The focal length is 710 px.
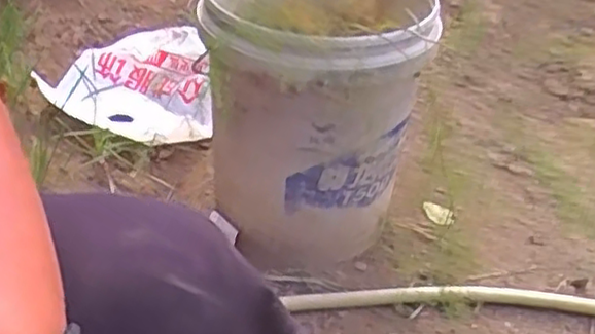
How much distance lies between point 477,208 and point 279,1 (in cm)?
46.7

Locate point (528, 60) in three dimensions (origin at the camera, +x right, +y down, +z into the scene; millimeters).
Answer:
(486, -225, 1518)

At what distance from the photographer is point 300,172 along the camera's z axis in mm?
892

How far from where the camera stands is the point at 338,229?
96.3 centimetres

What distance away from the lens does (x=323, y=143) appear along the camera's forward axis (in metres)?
0.866

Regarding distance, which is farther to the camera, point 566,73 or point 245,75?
point 566,73

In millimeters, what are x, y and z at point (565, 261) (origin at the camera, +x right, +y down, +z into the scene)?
(394, 140, 1049)

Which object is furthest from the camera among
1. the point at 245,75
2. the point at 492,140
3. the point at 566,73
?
the point at 566,73

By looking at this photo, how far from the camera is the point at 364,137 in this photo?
0.858m

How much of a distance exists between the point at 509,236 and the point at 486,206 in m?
0.068

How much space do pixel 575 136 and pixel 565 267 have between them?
313 millimetres

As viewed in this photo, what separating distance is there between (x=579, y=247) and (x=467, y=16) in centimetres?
75.7

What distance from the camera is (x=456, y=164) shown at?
121.8cm

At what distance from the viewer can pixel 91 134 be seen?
1.178 metres

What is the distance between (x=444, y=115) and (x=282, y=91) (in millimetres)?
604

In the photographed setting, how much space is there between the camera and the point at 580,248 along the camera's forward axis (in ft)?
3.525

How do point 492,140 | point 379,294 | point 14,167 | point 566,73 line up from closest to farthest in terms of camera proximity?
point 14,167 → point 379,294 → point 492,140 → point 566,73

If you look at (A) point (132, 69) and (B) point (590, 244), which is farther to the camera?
(A) point (132, 69)

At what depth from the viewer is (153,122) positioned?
4.056 ft

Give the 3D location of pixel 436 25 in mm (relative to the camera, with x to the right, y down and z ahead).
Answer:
(168, -171, 869)

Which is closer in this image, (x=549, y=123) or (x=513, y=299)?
(x=513, y=299)

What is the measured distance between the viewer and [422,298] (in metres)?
0.939

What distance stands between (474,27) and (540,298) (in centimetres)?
85.5
